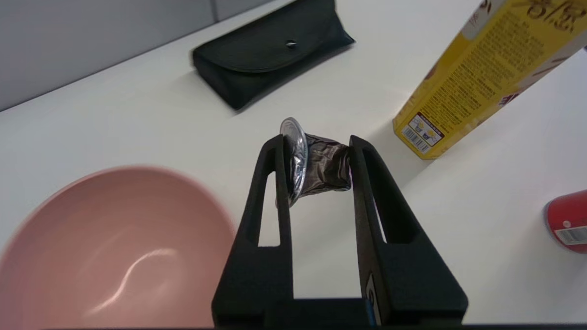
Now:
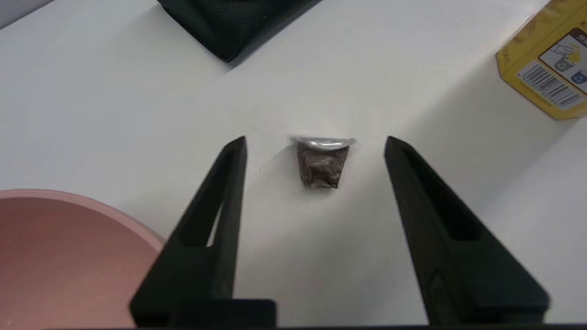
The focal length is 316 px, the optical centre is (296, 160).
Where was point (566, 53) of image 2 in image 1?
[418, 123]
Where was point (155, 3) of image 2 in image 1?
[192, 70]
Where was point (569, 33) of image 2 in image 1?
[417, 114]
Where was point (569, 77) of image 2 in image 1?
[422, 136]
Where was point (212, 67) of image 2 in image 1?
[225, 112]
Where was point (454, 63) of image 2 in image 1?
[369, 123]
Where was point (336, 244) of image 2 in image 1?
[294, 222]
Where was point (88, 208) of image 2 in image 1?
[174, 176]
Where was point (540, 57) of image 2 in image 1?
[408, 124]
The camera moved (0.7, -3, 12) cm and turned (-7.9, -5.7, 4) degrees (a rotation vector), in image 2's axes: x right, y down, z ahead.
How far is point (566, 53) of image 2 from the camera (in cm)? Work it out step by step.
Match in image 1: (418, 123)
Lens distortion: small
Without the rotation = (418, 123) rotated by (7.9, 5.7, -4) degrees = (455, 65)
Parallax in x = 455 - 566 = -111 px
Pixels from centre = 455 - 296 = 159 px
Depth = (focal length * move right - pixels from centre * move ahead) / parallax = (316 * 0.7 - 159 * 12) / (-111) = (221.2 - 1908) / (-111) = -1686.8 / (-111) = 15.2 cm
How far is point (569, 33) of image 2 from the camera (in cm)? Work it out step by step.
Match in image 1: (417, 114)
Lens distortion: small
Without the rotation = (417, 114) rotated by (7.9, 5.7, -4) degrees = (454, 55)
Parallax in x = 454 - 569 = -115 px
Pixels from centre = 454 - 296 = 158 px
Depth = (focal length * move right - pixels from centre * move ahead) / parallax = (316 * 0.7 - 158 * 12) / (-115) = (221.2 - 1896) / (-115) = -1674.8 / (-115) = 14.6 cm
